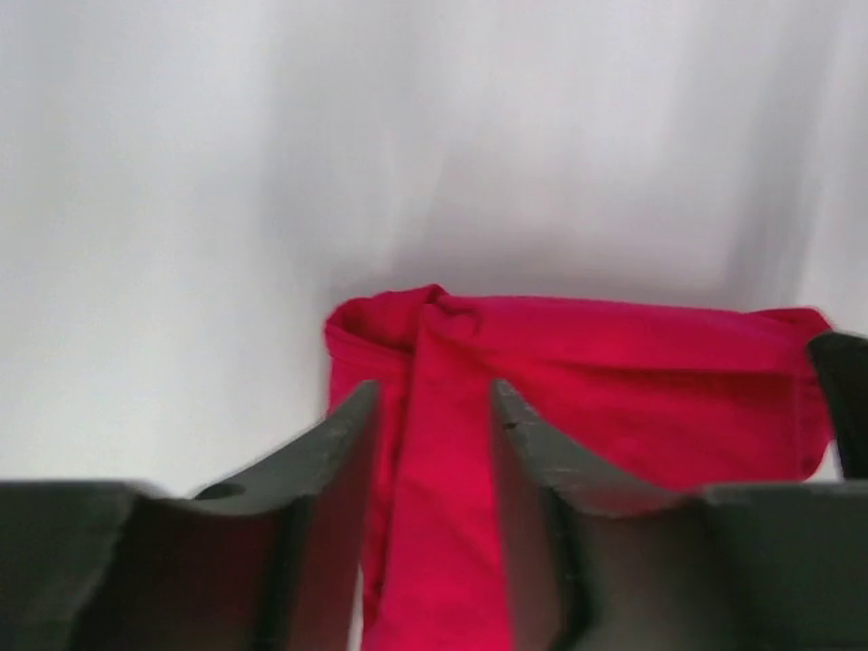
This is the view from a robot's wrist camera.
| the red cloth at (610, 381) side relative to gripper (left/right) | Right |
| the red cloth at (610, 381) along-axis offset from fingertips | 1.6in |
